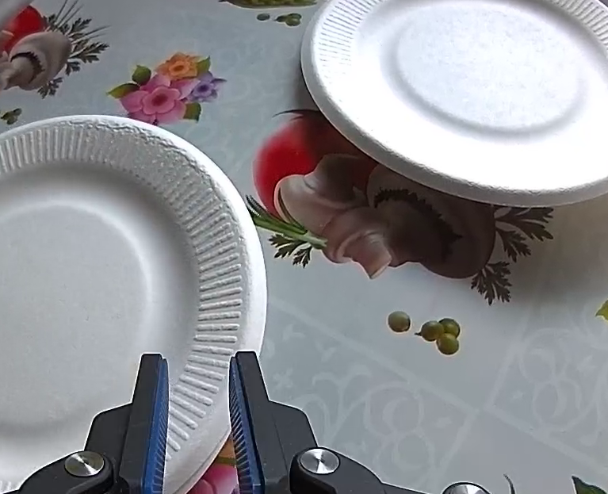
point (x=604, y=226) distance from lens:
17.3 cm.
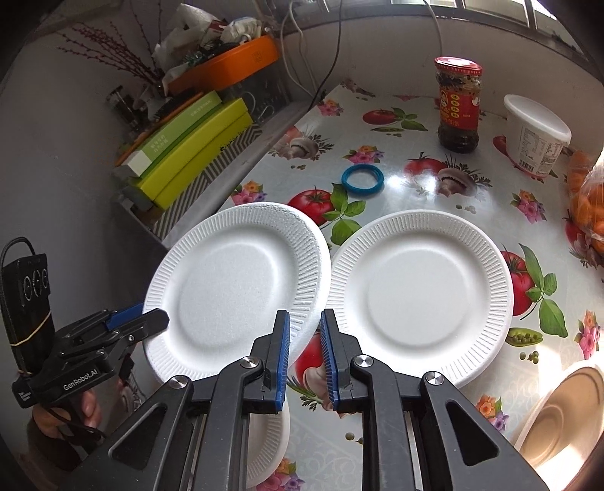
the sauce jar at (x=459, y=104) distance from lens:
19.4 cm.
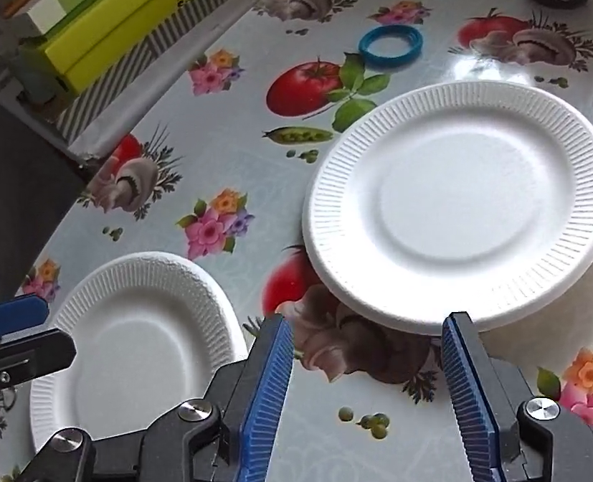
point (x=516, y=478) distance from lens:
6.0 cm.
